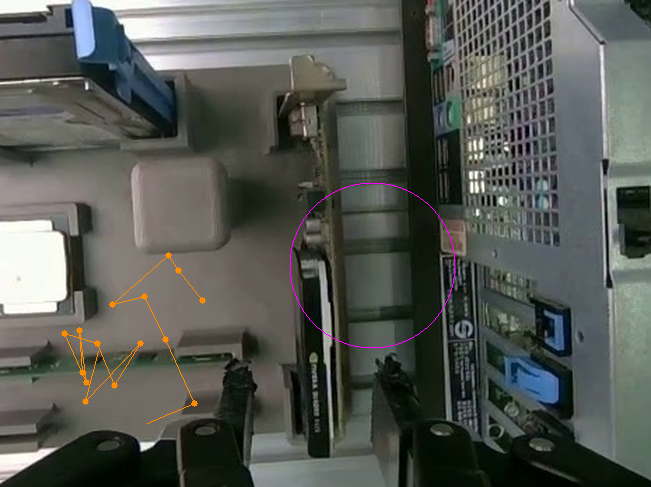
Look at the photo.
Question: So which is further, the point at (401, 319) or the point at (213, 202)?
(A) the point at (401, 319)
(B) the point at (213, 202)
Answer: A

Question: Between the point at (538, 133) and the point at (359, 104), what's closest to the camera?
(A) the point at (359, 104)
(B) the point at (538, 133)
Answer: B

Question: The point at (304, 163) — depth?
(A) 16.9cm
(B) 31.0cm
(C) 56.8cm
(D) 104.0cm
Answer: B

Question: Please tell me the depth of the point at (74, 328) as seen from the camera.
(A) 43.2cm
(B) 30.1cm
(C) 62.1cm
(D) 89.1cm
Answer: B

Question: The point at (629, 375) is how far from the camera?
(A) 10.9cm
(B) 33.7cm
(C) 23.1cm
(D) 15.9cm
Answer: D

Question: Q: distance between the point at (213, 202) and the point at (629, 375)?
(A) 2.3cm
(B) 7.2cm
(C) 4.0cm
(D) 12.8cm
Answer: D

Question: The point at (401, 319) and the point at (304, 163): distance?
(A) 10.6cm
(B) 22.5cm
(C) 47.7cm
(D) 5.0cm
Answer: A

